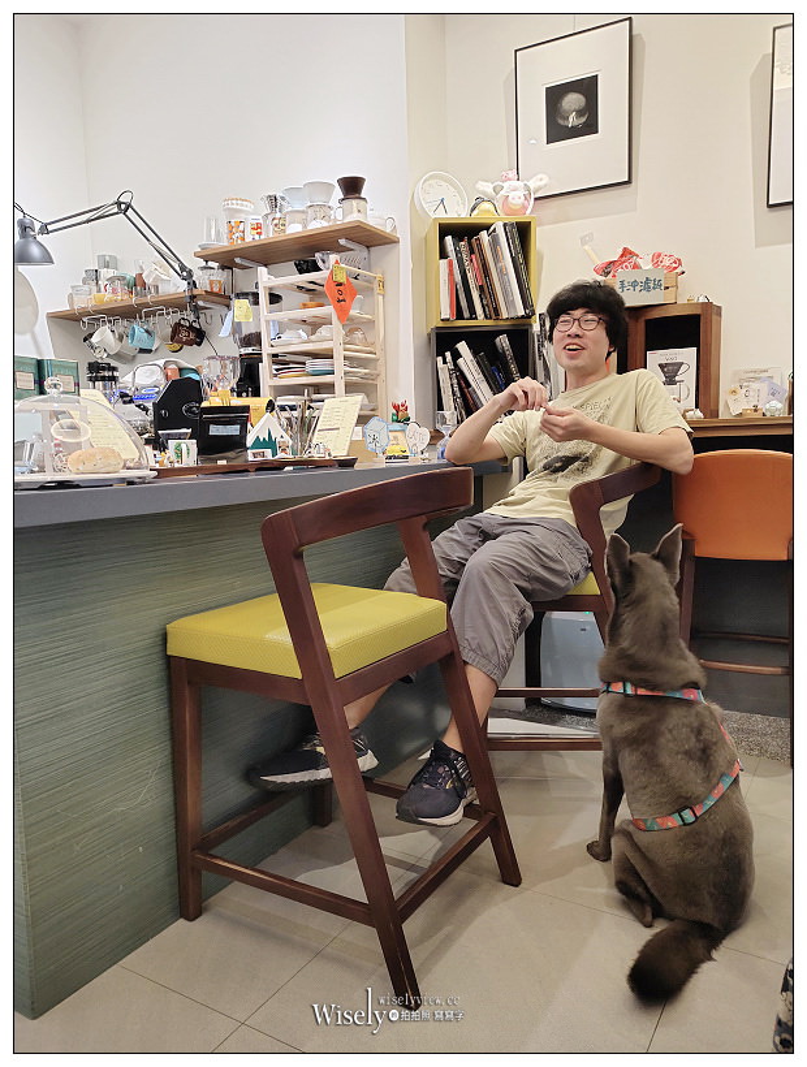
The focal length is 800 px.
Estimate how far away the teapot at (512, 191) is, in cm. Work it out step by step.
Opposite edges: (477, 183), (546, 186)
Real size ≈ 24.6 cm
Apparent size = √((546 − 477)² + (186 − 183)²) = 69 px
Depth = focal length × real size ÷ apparent size = 800 × 24.6 ÷ 69 = 285.2 cm
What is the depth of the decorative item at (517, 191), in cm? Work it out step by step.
Opposite edges: (475, 186), (544, 189)
Real size ≈ 24.2 cm
Apparent size = √((544 − 475)² + (189 − 186)²) = 69 px
Depth = focal length × real size ÷ apparent size = 800 × 24.2 ÷ 69 = 280.6 cm
